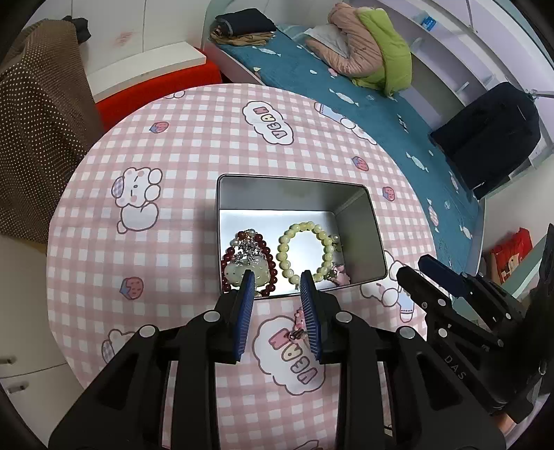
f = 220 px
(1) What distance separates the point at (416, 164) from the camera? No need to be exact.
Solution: 0.89 metres.
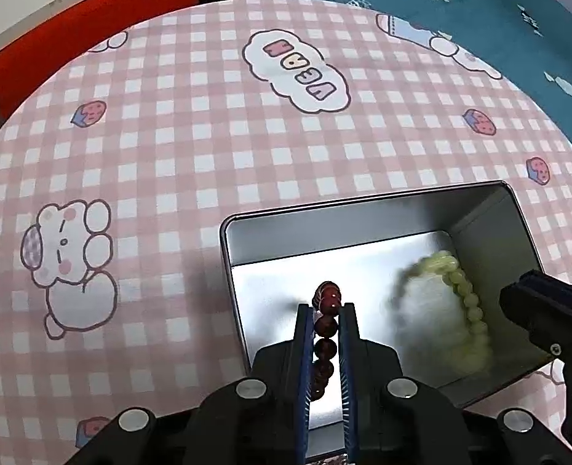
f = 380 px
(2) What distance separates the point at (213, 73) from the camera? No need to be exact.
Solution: 0.25 metres.
